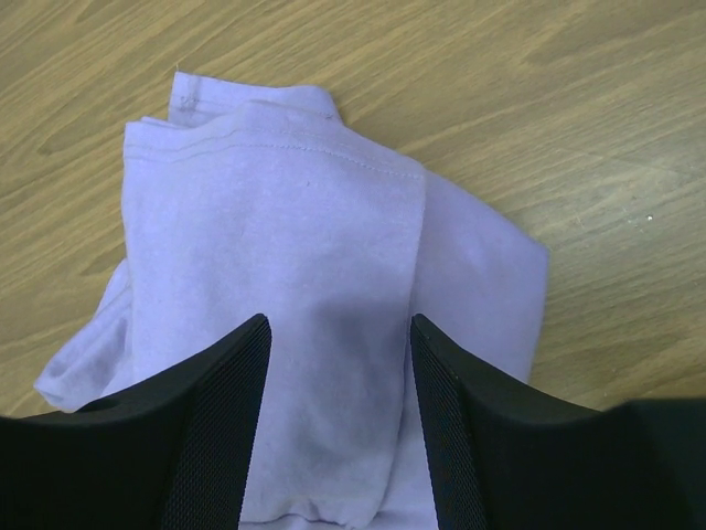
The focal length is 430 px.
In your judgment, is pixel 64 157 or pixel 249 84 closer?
pixel 249 84

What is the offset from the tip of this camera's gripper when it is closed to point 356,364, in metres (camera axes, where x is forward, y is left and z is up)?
(0.020, -0.006, -0.020)

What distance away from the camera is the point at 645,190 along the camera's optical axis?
0.193m

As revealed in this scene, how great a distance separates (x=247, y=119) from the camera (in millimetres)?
177

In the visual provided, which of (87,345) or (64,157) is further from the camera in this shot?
(64,157)

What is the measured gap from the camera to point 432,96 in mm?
220

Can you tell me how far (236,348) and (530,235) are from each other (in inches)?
6.09

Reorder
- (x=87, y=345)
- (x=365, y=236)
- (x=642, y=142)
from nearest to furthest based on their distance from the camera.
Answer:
(x=365, y=236)
(x=642, y=142)
(x=87, y=345)

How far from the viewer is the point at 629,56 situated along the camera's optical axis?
0.195 m

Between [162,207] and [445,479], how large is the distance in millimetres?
174

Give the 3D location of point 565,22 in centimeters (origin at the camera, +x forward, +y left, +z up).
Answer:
(20.3, -9.9, 11.8)

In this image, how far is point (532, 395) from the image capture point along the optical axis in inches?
3.13

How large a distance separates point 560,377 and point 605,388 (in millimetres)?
19

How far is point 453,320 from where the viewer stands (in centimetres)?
16.8

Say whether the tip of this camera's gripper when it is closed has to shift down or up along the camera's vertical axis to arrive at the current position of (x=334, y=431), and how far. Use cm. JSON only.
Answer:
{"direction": "down", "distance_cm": 4.9}

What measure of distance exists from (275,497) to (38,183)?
273mm

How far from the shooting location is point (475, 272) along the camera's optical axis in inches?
6.91

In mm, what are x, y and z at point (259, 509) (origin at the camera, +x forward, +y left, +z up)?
(180, 41, -100)

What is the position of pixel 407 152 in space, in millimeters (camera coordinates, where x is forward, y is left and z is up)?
(224, -27, 61)

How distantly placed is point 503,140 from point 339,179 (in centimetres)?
9.6

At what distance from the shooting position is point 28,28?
30.2 centimetres

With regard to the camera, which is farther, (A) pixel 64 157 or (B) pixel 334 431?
(A) pixel 64 157

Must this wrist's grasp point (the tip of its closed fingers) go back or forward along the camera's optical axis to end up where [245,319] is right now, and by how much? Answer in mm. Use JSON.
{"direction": "forward", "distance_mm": 28}

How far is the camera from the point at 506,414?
65mm

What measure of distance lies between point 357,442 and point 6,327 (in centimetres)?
28.6

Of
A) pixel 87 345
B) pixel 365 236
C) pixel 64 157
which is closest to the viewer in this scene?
pixel 365 236

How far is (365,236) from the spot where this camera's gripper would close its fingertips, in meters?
0.033
